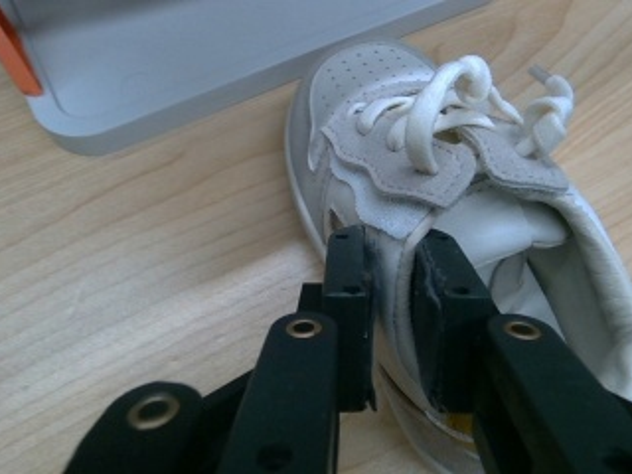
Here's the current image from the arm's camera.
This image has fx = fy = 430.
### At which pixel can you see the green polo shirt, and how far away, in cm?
I don't see any green polo shirt in this image.

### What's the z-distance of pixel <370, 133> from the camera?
Its depth is about 11.3 cm.

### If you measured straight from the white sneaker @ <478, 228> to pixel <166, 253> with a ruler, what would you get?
About 11.5 cm apart.

